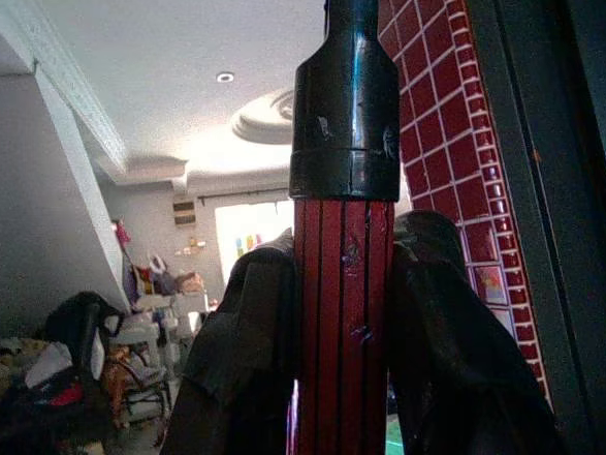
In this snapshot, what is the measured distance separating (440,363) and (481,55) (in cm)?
50.5

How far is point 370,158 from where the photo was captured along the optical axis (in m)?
0.08

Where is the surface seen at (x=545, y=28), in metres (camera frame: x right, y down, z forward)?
(0.288, -0.236, 0.489)

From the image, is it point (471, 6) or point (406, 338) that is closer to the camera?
point (406, 338)

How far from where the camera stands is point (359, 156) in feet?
0.26

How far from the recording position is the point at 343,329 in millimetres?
79

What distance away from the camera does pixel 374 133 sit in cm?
8.0

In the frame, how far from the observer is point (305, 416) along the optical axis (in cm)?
8.4

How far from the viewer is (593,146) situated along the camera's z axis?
0.47 meters

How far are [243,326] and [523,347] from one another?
46.7 centimetres

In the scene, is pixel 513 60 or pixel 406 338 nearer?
pixel 406 338

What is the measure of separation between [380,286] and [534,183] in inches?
18.09

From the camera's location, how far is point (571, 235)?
460 mm

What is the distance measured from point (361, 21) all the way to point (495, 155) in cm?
43.2

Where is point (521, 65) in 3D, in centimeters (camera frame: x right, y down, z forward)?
(25.5, -18.9, 48.1)

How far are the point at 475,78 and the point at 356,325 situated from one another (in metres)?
0.48

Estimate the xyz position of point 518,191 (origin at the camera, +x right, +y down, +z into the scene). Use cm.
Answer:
(24.1, -4.0, 46.2)

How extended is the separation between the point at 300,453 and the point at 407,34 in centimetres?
59.1

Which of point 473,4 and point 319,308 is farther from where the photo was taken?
point 473,4

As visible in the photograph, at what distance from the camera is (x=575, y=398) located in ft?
1.45

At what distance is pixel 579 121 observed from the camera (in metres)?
0.48
